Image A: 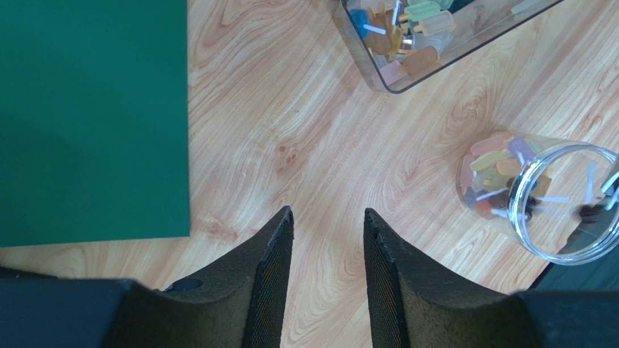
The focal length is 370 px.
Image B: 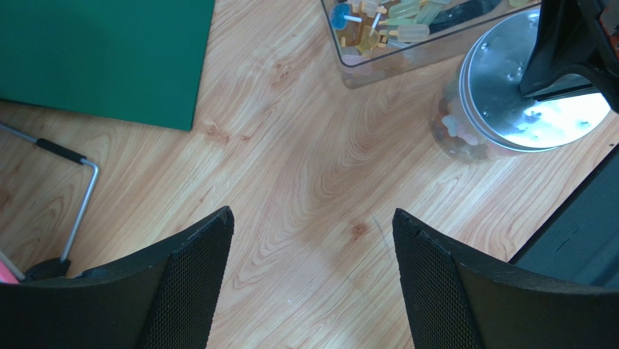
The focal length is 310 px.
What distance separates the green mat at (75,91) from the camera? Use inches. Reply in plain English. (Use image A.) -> From the lens, the green mat at (75,91) is about 11.3 inches away.
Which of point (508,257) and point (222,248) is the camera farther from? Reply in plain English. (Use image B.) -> Of point (508,257) and point (222,248), the one sitting further away is point (508,257).
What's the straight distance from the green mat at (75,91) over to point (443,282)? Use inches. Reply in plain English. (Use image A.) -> The green mat at (75,91) and point (443,282) sit about 12.2 inches from each other.
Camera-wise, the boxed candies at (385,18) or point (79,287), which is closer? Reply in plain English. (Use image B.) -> Between the boxed candies at (385,18) and point (79,287), the one more in the foreground is point (79,287).
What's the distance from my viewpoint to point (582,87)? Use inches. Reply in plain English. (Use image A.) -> Seen from the camera, point (582,87) lies at a depth of 12.4 inches.
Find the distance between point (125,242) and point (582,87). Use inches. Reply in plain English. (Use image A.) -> Straight-line distance, point (125,242) to point (582,87): 17.0 inches.
